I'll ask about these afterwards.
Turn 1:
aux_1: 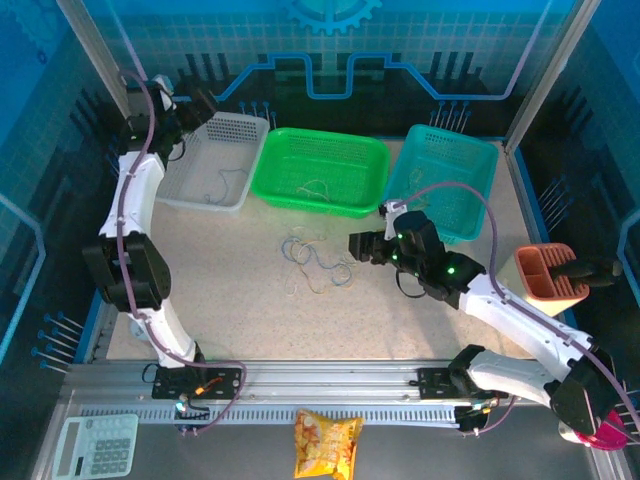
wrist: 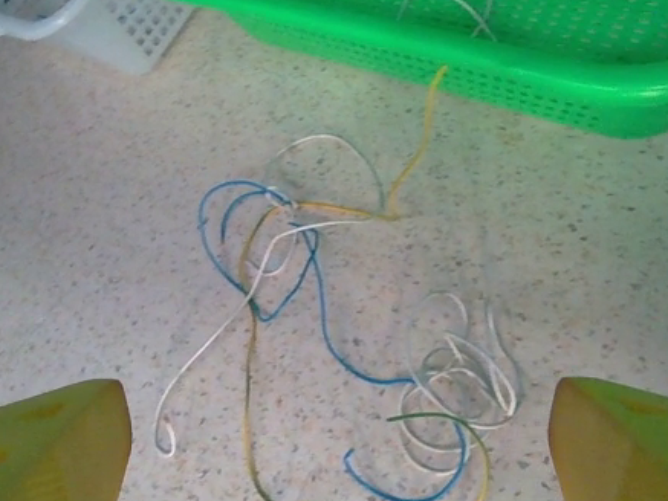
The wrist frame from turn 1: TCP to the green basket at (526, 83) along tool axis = 164 millimeters
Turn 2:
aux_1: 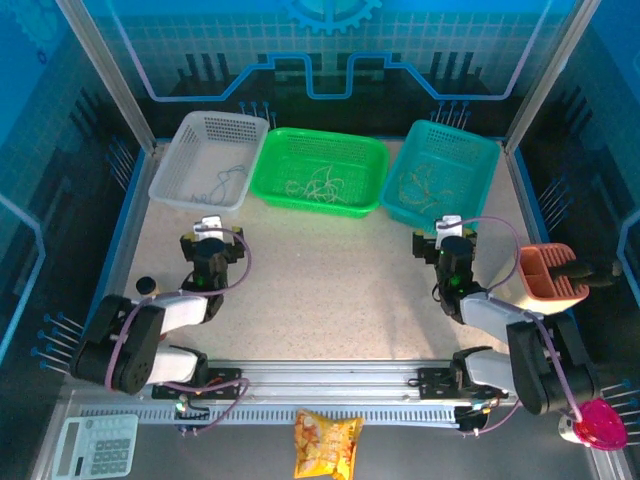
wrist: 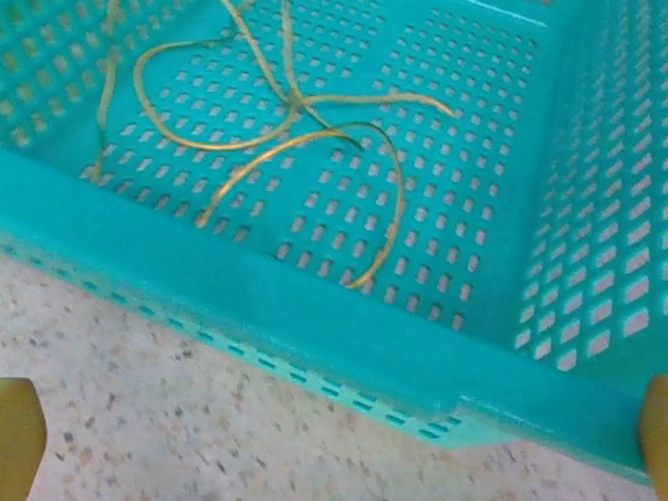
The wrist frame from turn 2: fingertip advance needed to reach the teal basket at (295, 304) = 21 millimeters
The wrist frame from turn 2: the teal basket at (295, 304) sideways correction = left: 8 millimeters
